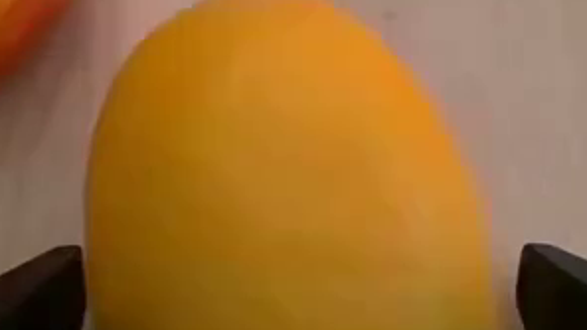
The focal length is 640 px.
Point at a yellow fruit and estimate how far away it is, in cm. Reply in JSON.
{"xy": [289, 265], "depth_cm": 7.5}
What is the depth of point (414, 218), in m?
0.080
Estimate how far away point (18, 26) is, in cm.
12.1
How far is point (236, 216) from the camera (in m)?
0.076
